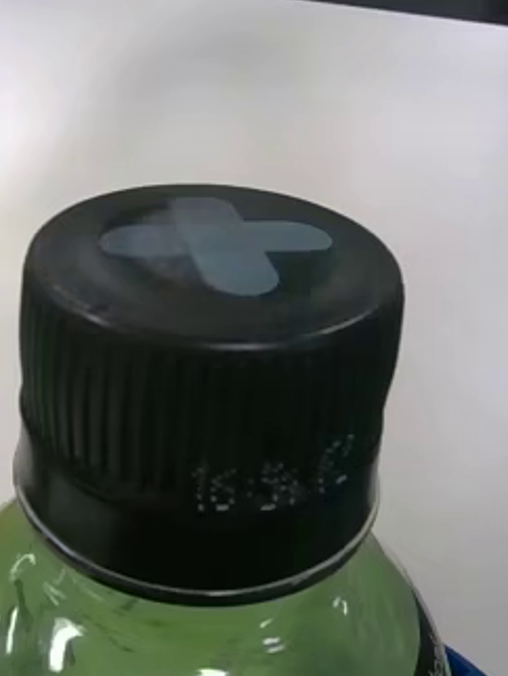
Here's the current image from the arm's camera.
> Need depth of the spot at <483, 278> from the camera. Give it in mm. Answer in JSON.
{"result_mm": 501}
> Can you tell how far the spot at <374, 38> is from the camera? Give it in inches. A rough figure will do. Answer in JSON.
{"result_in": 30}
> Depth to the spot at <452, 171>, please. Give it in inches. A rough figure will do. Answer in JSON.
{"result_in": 23}
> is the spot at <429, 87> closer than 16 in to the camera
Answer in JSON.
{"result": false}
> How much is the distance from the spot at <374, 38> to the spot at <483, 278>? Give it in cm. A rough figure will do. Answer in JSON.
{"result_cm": 36}
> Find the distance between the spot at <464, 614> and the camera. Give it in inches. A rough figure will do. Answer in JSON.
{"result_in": 13}
